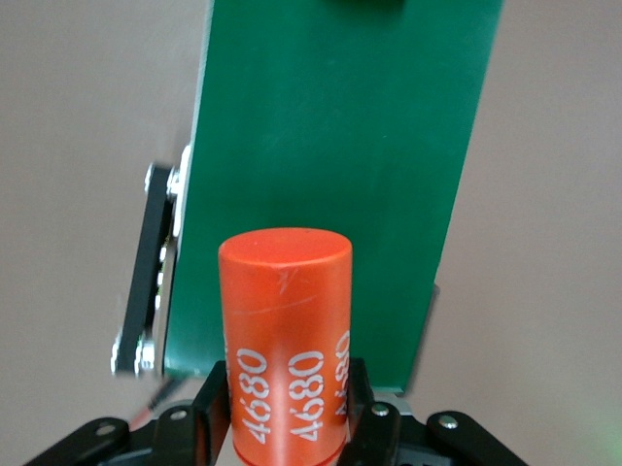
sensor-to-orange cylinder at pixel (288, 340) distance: 11.8 centimeters
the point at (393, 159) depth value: 20.7 centimeters
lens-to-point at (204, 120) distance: 19.1 centimeters
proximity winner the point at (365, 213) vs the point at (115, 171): The point at (365, 213)
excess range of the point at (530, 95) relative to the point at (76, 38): 5.0 centimeters
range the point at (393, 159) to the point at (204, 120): 10.2 centimeters
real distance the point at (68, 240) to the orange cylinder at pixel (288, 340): 21.6 centimeters
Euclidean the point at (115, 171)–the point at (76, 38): 8.4 centimeters
